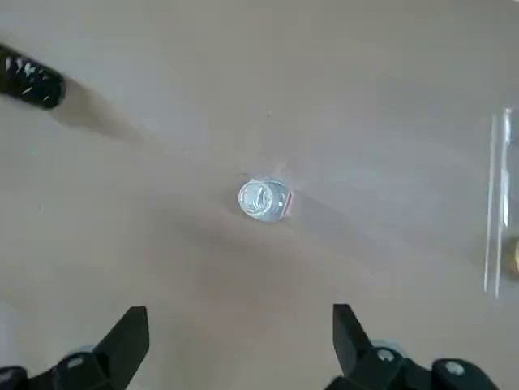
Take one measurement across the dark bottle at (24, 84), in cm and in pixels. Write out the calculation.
Physical span: about 7.8 cm
Edge pixels: (19, 98), (35, 61)
Span in the image = sqrt((35 - 19)^2 + (98 - 61)^2) = 40 px
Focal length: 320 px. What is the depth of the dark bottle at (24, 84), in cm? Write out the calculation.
Depth = focal length * physical span / span in the image = 320 * 7.8 / 40 = 62.4 cm
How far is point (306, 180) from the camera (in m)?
0.553
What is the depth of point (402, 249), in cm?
51.9
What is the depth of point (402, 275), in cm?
51.8
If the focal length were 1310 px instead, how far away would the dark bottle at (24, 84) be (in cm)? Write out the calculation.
Depth = focal length * physical span / span in the image = 1310 * 7.8 / 40 = 255.4 cm
